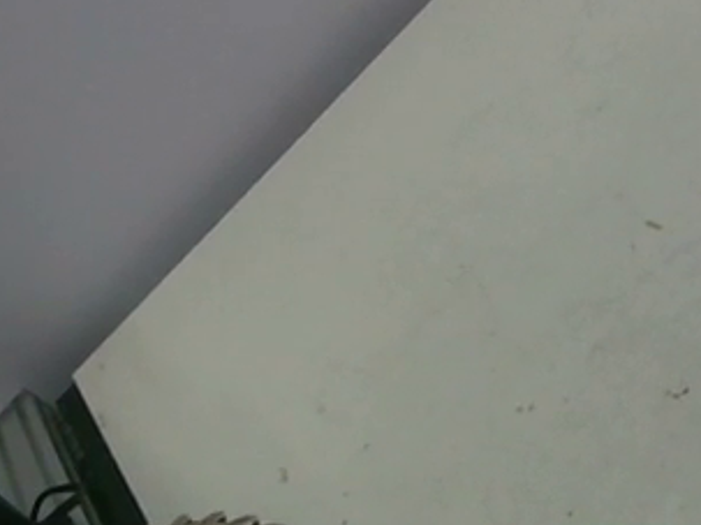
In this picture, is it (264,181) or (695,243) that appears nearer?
(695,243)

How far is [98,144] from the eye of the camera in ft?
2.59

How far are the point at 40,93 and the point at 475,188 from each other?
14.84 inches

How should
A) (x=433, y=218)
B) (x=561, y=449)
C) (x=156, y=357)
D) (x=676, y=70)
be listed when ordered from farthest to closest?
(x=156, y=357), (x=433, y=218), (x=676, y=70), (x=561, y=449)

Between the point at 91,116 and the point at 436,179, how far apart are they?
1.035ft

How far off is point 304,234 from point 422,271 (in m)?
0.14

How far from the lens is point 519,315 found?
547 mm

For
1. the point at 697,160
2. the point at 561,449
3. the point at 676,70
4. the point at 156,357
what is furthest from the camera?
the point at 156,357

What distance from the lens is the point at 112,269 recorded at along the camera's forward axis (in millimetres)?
837

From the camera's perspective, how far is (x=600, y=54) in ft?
2.15

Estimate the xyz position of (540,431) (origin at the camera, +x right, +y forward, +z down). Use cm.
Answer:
(9.4, 49.1, 8.4)

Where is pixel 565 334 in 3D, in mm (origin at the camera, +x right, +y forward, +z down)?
(114, 520, 37)

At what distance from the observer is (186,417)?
2.183 feet

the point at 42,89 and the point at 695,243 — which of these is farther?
the point at 42,89

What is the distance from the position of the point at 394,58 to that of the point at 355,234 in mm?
214

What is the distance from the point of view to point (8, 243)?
778mm

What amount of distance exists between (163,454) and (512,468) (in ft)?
0.90

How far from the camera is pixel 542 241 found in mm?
573

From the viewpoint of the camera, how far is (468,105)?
2.329 ft

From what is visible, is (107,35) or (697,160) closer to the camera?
(697,160)

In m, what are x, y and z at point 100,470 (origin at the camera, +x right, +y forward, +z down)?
(-0.188, 0.684, 0.157)

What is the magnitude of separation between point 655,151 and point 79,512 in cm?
45.8

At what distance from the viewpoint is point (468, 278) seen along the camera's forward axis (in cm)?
59.0
